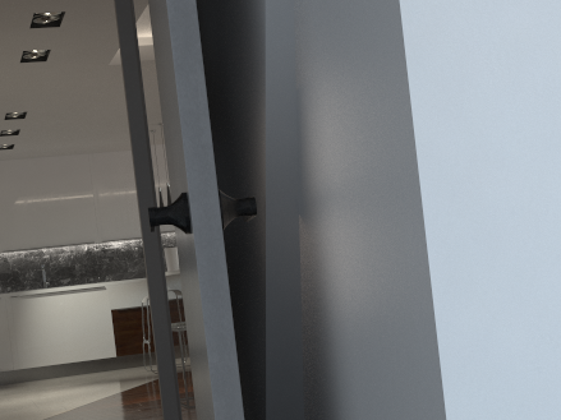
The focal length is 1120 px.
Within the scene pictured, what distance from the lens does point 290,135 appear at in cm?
171

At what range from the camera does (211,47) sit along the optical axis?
2181mm

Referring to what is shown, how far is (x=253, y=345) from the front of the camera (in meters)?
2.05

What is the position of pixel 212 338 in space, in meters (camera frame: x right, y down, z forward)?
(-0.09, 0.18, 1.53)

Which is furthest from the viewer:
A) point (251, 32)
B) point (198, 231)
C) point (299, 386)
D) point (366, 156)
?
point (299, 386)

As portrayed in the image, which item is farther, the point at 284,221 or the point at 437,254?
the point at 284,221

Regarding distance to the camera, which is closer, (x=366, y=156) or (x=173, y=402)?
(x=366, y=156)

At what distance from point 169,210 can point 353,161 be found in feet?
1.35

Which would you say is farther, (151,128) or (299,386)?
(151,128)

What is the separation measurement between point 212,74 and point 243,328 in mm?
496

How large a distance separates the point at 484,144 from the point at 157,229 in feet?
12.2

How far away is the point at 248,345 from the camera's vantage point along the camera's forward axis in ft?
6.93

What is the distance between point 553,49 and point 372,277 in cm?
34

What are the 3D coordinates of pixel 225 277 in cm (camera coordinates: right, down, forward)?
(-8, 9, 153)

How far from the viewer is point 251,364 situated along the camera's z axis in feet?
6.91

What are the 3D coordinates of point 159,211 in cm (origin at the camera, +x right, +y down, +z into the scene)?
(-17, 0, 160)

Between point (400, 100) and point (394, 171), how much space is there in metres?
0.08

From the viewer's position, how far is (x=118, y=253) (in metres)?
13.4

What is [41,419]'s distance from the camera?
8.17 m

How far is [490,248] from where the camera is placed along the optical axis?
972mm

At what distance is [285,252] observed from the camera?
1814 millimetres

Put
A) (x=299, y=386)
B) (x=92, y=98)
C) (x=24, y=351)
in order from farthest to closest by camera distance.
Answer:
(x=24, y=351)
(x=92, y=98)
(x=299, y=386)

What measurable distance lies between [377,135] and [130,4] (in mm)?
3714
